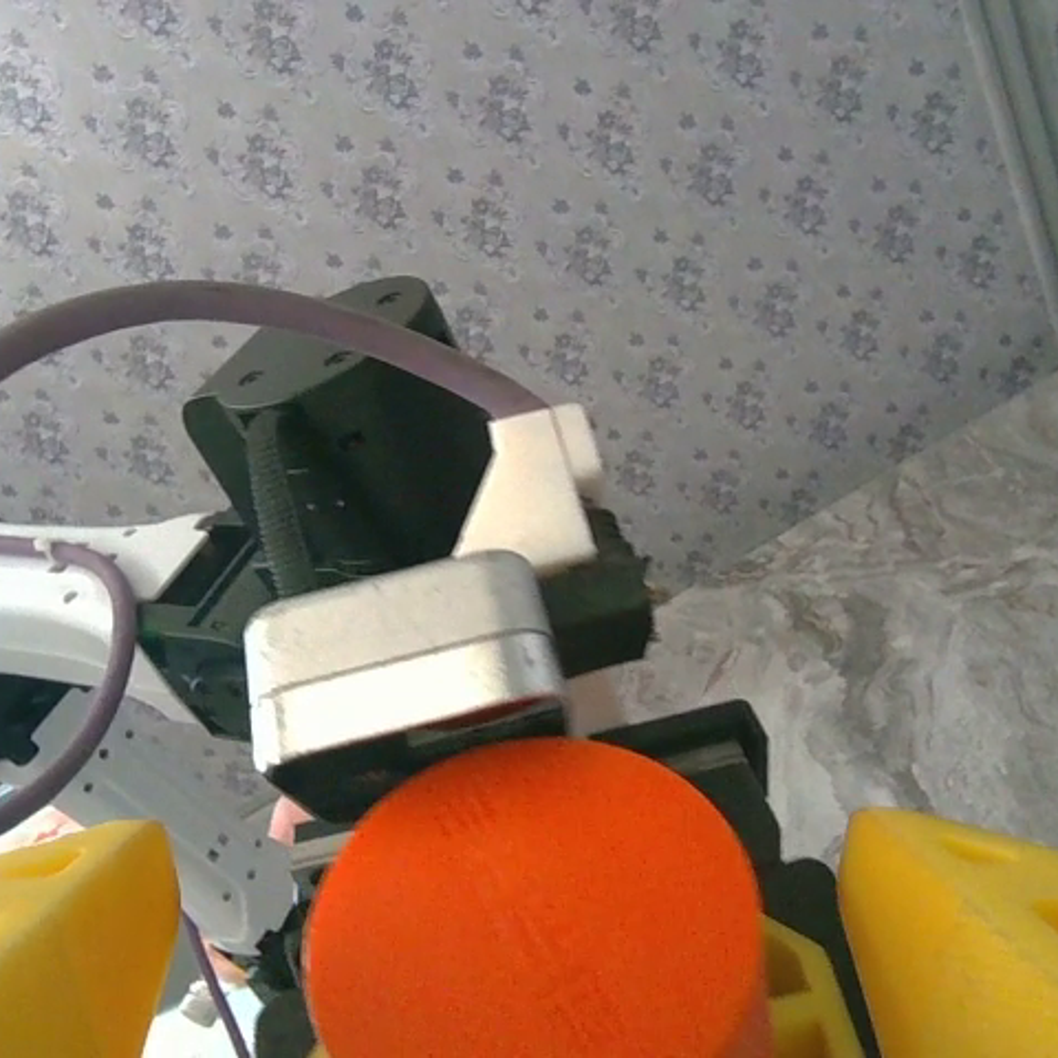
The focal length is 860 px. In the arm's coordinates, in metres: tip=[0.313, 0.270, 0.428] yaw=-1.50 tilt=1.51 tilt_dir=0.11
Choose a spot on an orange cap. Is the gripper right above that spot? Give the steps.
Orange cap: pixel (547, 898)
Going straight down, the gripper lands at: (513, 861)
Error right in the image ~ 0.003 m
Error up in the image ~ -0.004 m
Image right, in the arm's axes = (cos(yaw), sin(yaw)) = (cos(-1.50), sin(-1.50)) = (0.071, -0.997)
Image up, in the arm's axes = (-sin(yaw), cos(yaw)) = (0.997, 0.071)
Move = error right * image right + error up * image up = 0.003 * (0.071, -0.997) + (-0.004) * (0.997, 0.071) = (-0.004, -0.003) m
Target = tip + move = (0.313, 0.270) + (-0.004, -0.003) = (0.309, 0.267) m
Length of the move = sqrt((-0.004)**2 + (-0.003)**2) = 0.005 m
Lined up (within 0.02 m)? 0.005 < 0.02, so yes
